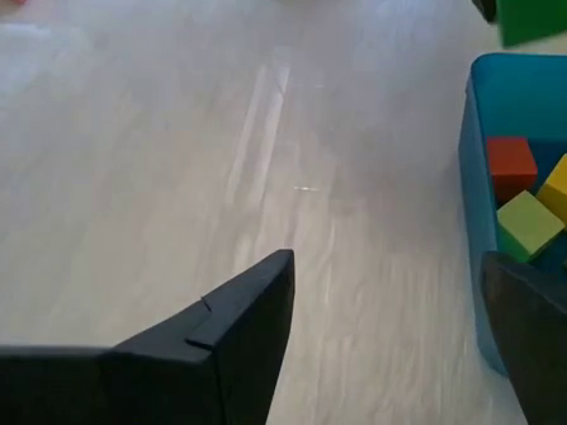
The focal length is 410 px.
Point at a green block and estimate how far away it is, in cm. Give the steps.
Position in the image: (530, 226)
Edges: (503, 207), (543, 248)
Size in the image = √((543 - 503)² + (248 - 207)²) = 57 px
True size ≈ 3.0 cm
Depth = focal length · true size / size in the image = 410 · 3.0 / 57 = 21.6 cm
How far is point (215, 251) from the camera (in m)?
0.261
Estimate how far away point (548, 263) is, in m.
0.249
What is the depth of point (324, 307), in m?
0.240
